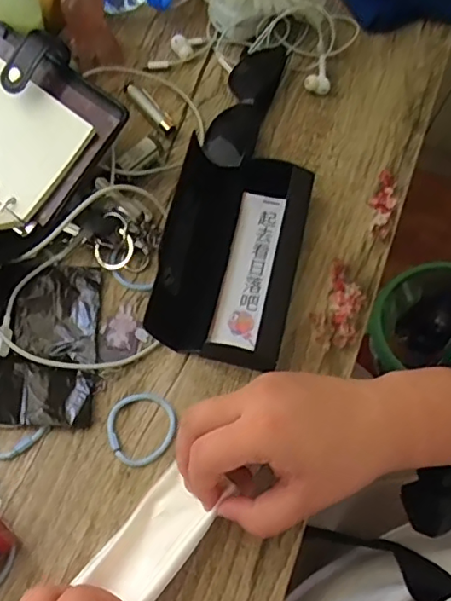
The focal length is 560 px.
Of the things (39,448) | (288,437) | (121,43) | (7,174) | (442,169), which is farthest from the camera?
(442,169)

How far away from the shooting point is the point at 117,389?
15.16 inches

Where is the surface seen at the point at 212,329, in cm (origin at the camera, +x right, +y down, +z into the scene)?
(-1.0, 2.3, 40.8)

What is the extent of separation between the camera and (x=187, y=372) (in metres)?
0.40

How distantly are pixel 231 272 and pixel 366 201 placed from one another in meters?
0.13

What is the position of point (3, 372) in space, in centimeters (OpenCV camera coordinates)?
(-15.4, 5.1, 37.6)

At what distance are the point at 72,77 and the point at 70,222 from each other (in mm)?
107

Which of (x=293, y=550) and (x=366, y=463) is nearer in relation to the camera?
(x=366, y=463)

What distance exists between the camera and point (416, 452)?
31.8 cm

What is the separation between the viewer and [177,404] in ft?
1.26

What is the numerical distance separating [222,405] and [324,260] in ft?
0.58

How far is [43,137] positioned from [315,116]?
23.2cm

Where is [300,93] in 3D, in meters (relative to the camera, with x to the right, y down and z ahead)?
(0.063, -0.175, 0.516)

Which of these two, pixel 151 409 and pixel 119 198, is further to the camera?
pixel 119 198

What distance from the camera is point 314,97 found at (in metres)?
0.52

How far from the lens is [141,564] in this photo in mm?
319

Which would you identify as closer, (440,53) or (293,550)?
(293,550)

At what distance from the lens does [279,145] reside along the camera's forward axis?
495 millimetres

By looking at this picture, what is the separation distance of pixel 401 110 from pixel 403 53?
0.216ft

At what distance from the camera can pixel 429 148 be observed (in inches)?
54.07

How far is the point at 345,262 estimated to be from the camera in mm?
445

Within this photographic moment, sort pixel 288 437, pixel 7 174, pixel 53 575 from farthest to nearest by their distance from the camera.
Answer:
pixel 7 174, pixel 53 575, pixel 288 437

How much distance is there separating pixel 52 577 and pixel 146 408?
122 mm
